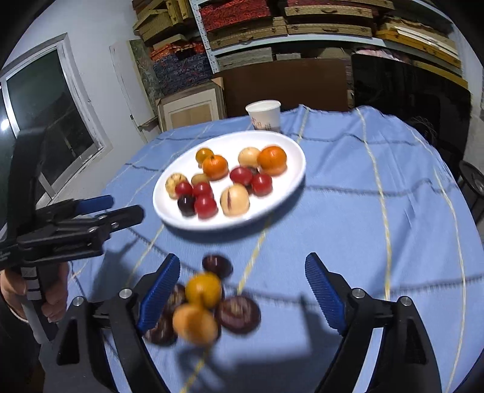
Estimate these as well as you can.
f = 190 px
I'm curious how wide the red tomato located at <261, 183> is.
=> 2.8 centimetres.
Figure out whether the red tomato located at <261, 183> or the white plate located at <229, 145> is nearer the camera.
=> The red tomato.
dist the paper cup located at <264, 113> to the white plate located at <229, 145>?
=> 10.1 centimetres.
